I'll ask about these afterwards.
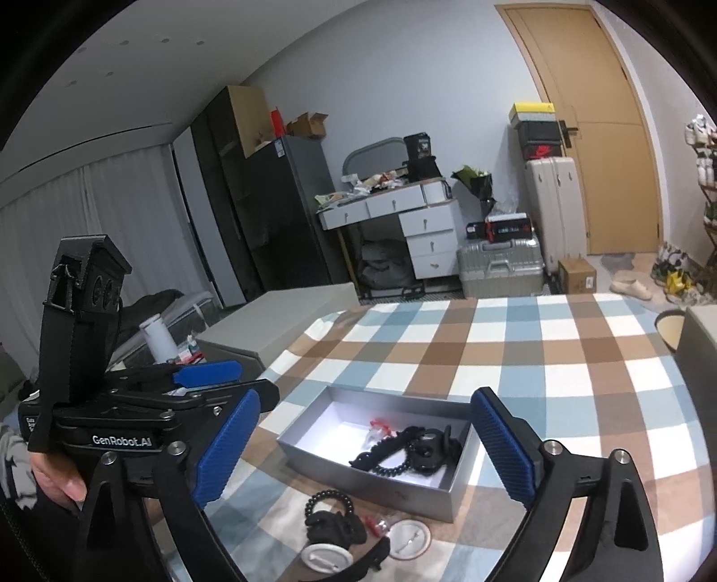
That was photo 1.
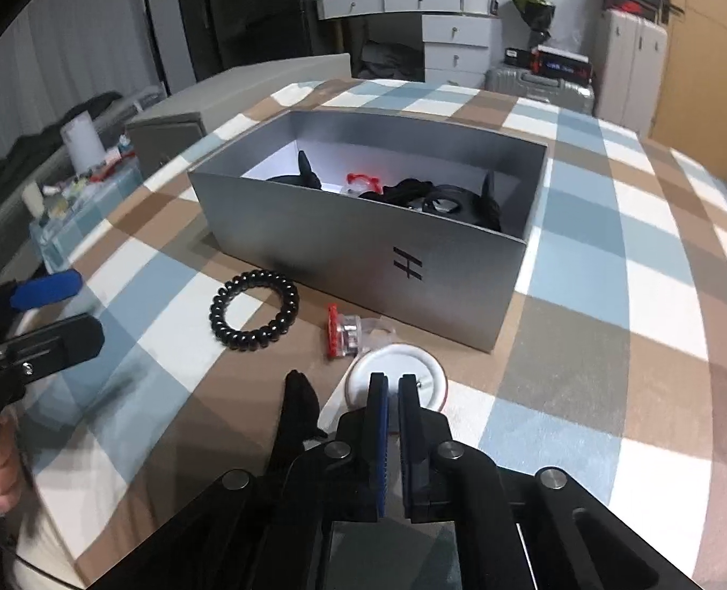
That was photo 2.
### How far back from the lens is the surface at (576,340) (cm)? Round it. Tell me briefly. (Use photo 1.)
Maybe 33 centimetres.

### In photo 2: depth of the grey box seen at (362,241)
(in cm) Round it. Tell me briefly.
It's 13 centimetres away.

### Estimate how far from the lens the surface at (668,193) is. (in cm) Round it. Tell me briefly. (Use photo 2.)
Estimated at 22 centimetres.

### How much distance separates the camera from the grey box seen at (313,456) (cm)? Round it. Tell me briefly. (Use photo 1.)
22 centimetres, roughly.

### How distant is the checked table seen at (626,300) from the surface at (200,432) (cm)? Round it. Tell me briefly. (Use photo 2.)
Around 23 centimetres.

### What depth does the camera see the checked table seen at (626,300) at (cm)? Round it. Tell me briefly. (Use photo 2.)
About 15 centimetres from the camera.

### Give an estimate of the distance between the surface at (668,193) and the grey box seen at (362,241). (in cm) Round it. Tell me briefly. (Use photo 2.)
33 centimetres or so.

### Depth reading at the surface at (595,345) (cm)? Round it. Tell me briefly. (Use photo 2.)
Close to 13 centimetres.

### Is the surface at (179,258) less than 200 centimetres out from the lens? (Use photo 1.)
No.

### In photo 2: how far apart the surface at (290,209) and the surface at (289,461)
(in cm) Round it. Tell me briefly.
roughly 10 centimetres

